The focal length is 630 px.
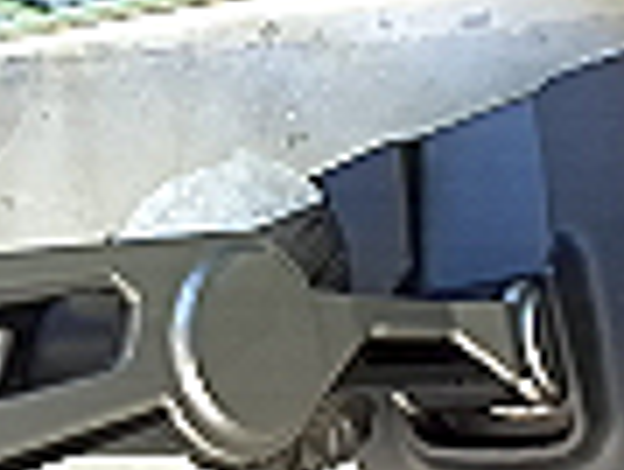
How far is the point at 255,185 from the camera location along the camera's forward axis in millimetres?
551

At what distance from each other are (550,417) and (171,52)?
1297mm

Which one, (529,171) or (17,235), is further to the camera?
(17,235)

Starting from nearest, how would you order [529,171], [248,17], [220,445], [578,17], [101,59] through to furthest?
1. [220,445]
2. [529,171]
3. [578,17]
4. [248,17]
5. [101,59]

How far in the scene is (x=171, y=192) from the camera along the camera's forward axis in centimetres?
53.7

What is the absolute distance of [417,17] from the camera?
3.562 feet

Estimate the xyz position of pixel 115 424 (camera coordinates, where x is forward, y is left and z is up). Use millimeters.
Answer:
(291, 88, -85)

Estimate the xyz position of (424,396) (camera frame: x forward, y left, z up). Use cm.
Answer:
(55.7, -9.8, -14.1)

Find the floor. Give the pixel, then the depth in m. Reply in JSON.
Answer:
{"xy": [73, 129], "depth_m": 1.923}

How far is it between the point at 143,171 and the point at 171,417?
140.7 centimetres

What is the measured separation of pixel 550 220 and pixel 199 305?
0.480 metres

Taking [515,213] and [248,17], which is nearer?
[515,213]

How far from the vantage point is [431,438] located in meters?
0.709

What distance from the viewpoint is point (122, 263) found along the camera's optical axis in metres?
0.314

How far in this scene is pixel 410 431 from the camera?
723mm

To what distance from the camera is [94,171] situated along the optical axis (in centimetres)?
182.4

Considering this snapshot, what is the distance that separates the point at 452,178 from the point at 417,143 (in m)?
0.077

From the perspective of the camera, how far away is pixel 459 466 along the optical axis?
2.245ft
